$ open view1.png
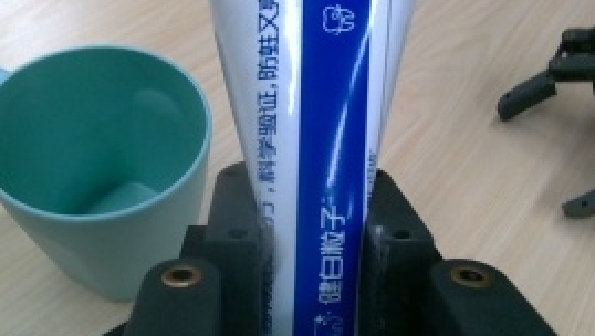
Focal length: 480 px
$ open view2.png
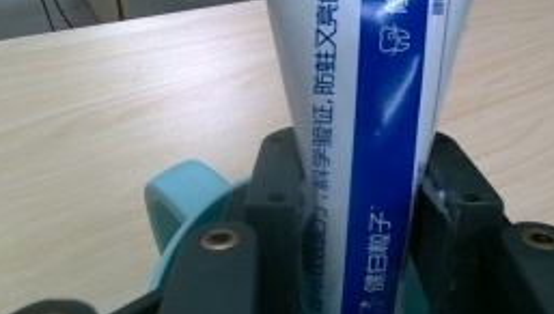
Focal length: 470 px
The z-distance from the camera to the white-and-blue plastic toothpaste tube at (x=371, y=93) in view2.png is 0.079 meters.
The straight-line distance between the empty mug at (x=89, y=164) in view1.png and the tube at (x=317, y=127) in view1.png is 0.194 meters.
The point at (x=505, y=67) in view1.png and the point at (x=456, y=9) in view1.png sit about 0.075 meters from each other.
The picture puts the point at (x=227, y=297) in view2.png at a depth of 0.061 meters.
